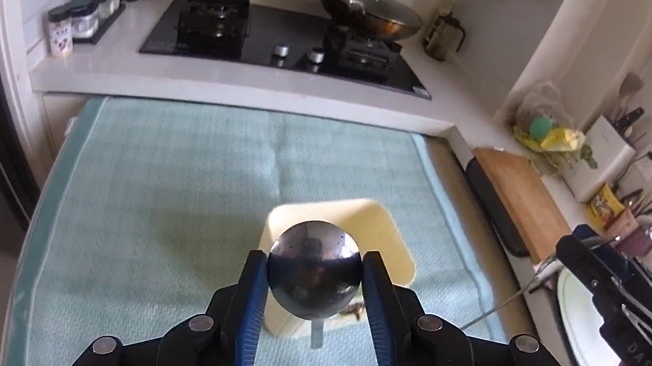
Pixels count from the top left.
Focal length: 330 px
Would the teal cloth at x=188, y=170 sit on the left once the photo is rotated through 180 degrees? -> No.
Which way does the teal cloth at x=188, y=170 travel if it's shoved outward, away from the photo's middle, right or left? -> Left.
